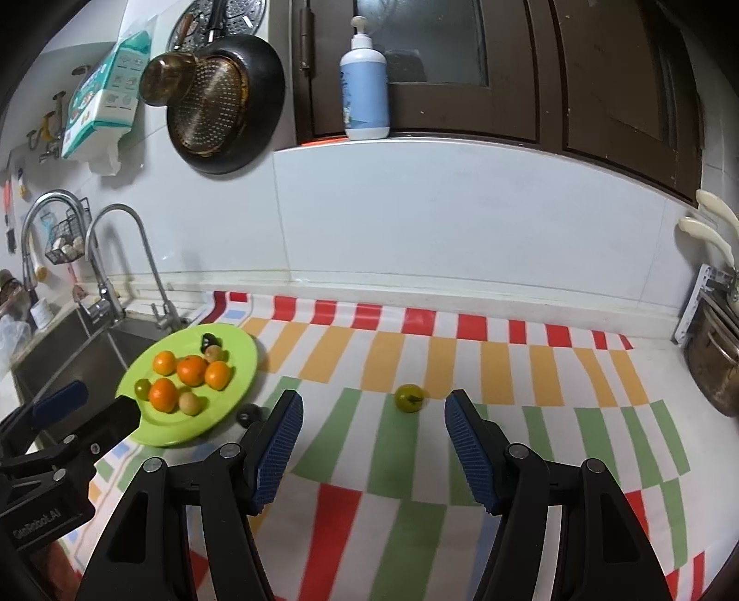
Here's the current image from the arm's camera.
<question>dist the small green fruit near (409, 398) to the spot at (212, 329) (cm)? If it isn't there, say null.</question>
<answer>30.4 centimeters</answer>
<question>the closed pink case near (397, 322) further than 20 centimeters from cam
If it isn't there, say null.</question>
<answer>null</answer>
